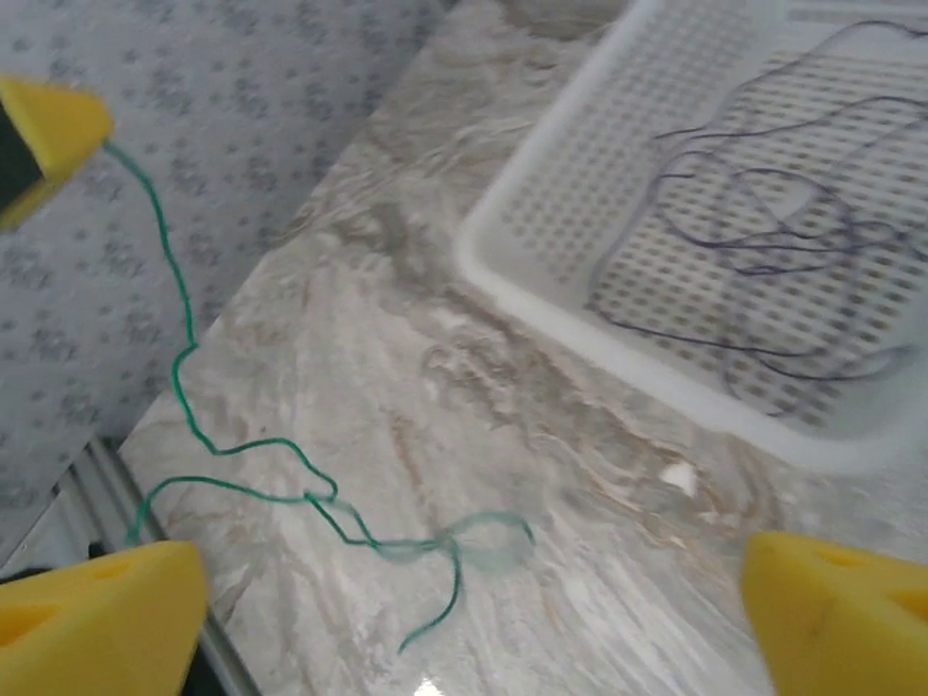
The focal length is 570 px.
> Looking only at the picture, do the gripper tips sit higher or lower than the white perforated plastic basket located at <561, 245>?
lower
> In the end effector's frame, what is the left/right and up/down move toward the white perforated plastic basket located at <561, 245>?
right by 2.7 inches, then down by 1.3 inches
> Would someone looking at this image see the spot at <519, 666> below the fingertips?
yes
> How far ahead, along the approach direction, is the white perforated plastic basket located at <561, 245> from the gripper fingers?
12.8 inches
